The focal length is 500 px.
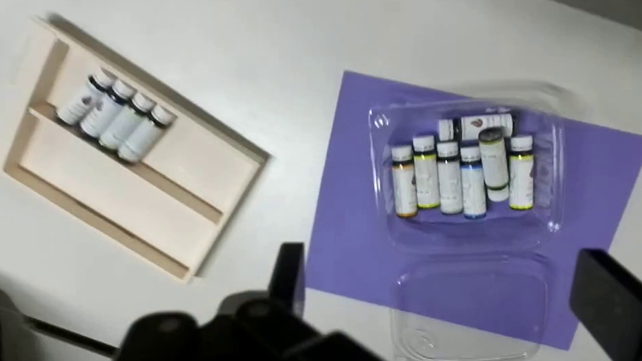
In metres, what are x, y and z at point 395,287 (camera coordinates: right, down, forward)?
(0.087, 0.125, 0.581)

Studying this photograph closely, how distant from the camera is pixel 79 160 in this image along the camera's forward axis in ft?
1.969

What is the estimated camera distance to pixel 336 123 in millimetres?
551

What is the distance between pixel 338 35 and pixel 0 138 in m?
0.401

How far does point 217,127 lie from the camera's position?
57.2 centimetres

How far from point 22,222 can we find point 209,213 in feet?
0.786

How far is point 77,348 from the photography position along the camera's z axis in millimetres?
667

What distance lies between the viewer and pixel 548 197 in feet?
1.747

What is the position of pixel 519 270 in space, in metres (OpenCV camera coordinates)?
(0.225, 0.102, 0.556)

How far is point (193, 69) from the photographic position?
1.841 ft

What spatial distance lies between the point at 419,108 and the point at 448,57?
59 mm

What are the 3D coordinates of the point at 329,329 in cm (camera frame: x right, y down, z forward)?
(1.1, 18.3, 60.8)

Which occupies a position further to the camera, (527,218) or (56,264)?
(56,264)

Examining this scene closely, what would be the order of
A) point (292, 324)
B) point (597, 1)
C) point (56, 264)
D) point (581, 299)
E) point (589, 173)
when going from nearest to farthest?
point (292, 324) → point (581, 299) → point (597, 1) → point (589, 173) → point (56, 264)

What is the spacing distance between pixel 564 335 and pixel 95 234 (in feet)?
1.873

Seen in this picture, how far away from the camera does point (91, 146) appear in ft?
1.902

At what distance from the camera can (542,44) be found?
50.6 cm

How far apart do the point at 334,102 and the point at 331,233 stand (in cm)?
14.8

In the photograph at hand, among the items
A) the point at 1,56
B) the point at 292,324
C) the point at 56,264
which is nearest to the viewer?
the point at 292,324

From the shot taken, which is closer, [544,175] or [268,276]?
[544,175]

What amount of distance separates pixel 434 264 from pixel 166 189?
317 millimetres

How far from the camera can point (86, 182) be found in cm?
60.6
